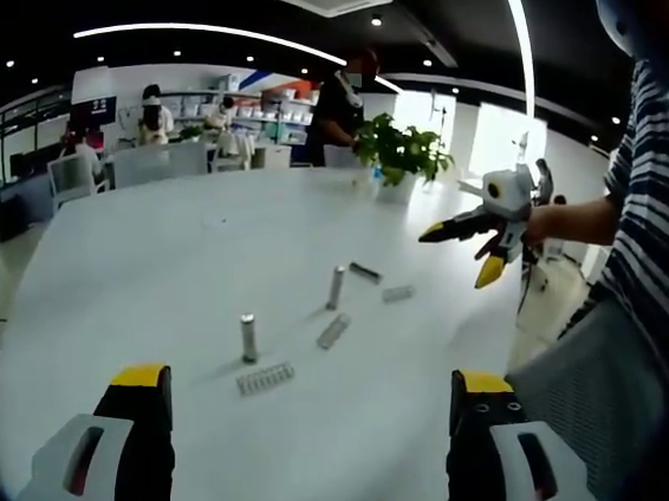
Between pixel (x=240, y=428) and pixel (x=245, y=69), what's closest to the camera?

pixel (x=240, y=428)

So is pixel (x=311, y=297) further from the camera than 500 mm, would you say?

no

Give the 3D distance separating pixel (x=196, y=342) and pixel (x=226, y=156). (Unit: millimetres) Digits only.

2765

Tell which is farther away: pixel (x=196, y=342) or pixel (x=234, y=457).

pixel (x=196, y=342)

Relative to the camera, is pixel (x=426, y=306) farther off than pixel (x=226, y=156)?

no

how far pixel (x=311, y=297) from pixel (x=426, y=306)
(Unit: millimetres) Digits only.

169

